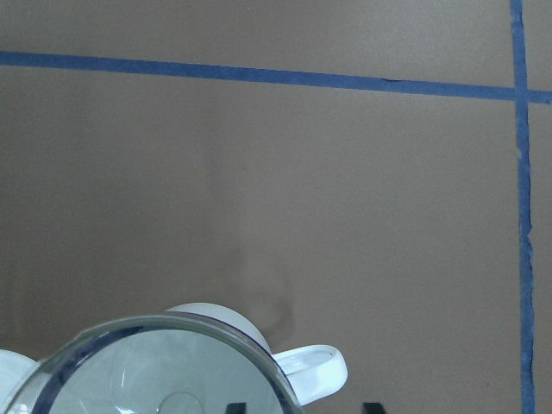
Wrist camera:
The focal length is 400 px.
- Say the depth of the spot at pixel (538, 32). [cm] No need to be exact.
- 30cm
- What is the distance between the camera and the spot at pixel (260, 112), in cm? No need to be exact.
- 28cm
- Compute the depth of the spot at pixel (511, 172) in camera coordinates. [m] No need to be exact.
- 0.28m
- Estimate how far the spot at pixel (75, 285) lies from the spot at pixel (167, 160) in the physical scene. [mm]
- 100mm
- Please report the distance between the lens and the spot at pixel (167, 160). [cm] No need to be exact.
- 27cm
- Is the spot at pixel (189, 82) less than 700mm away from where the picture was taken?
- yep
